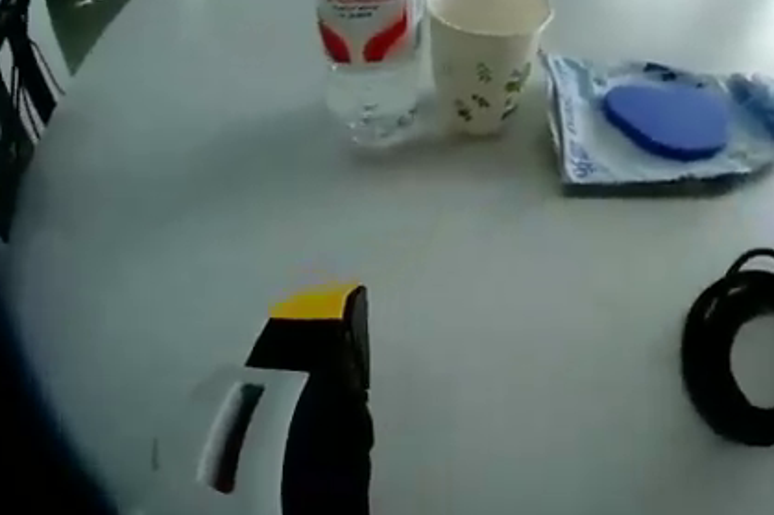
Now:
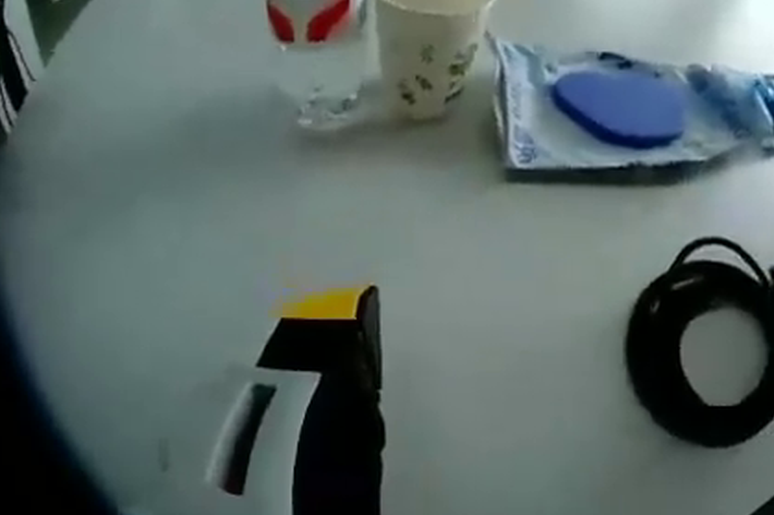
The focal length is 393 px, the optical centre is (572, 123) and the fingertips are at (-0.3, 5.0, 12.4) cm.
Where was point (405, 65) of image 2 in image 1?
[462, 84]
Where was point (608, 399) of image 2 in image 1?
[657, 405]
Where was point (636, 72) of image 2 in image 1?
[680, 83]
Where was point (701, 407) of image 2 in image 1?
[748, 409]
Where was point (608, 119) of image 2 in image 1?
[657, 131]
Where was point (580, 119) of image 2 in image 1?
[631, 132]
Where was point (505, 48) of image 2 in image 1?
[556, 64]
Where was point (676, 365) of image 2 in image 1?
[727, 370]
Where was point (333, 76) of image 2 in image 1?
[388, 95]
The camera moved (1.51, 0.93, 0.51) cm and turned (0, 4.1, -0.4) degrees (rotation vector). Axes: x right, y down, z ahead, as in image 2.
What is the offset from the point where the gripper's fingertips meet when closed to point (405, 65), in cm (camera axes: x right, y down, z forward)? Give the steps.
Same point in image 1: (462, 84)
Lens distortion: too large to triangulate
Estimated depth: about 19.1 cm
Right of the camera: about -8.7 cm
Down from the camera: about -3.0 cm
Offset = (right, down, depth) - fingertips = (-8.7, -3.0, 19.1) - (-0.3, 5.0, 12.4) = (-8.4, -8.0, 6.7) cm
Would the fingertips close on that exact spot? no
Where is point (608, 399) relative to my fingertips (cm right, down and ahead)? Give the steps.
Same point in image 1: (657, 405)
Lens distortion: too large to triangulate
Estimated depth: about 14.5 cm
Right of the camera: about 1.6 cm
Down from the camera: about 12.5 cm
Offset = (right, down, depth) - fingertips = (1.6, 12.5, 14.5) - (-0.3, 5.0, 12.4) = (1.9, 7.5, 2.1) cm
Would the fingertips close on that exact spot? no
